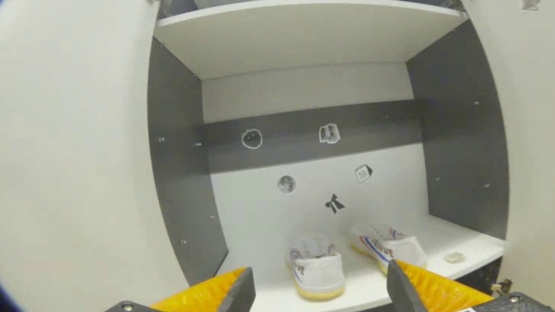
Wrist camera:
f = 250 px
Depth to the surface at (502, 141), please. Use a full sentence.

The surface at (502, 141) has a depth from the camera of 0.280 m.

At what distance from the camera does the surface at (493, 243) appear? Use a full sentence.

The image puts the surface at (493, 243) at a depth of 0.287 m.

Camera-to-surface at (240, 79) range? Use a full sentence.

From the viewpoint of this photo, the surface at (240, 79) is 0.544 m away.

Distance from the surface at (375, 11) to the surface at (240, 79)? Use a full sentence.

The actual distance between the surface at (240, 79) and the surface at (375, 11) is close to 0.339 m.

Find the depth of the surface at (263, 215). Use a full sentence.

The surface at (263, 215) appears at a camera distance of 0.542 m.

